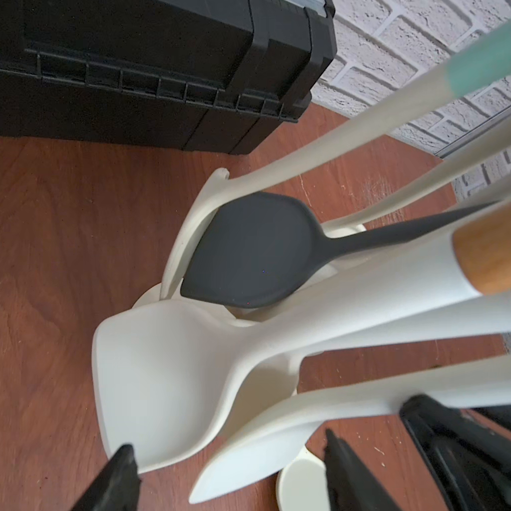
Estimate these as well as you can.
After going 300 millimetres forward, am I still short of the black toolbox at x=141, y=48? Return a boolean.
False

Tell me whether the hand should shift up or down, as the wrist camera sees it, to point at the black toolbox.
Up

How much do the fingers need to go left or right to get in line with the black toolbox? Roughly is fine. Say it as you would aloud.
Seventy-three millimetres left

